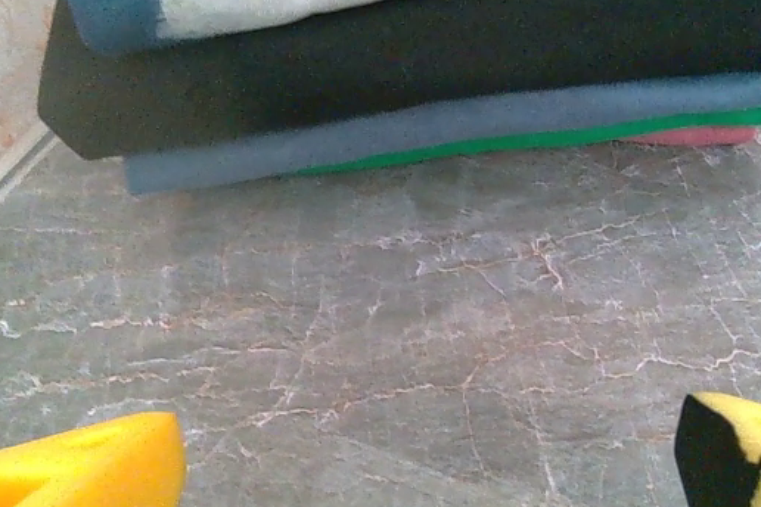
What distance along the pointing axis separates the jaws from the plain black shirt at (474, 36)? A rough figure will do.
The fingertips would come level with the plain black shirt at (474, 36) after a forward move of 10 cm.
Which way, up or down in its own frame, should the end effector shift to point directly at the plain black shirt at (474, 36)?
For pointing at the plain black shirt at (474, 36), the required vertical shift in the gripper's own frame is up.
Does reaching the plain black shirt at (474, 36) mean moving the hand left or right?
For alignment with the plain black shirt at (474, 36), the direction of travel is right.
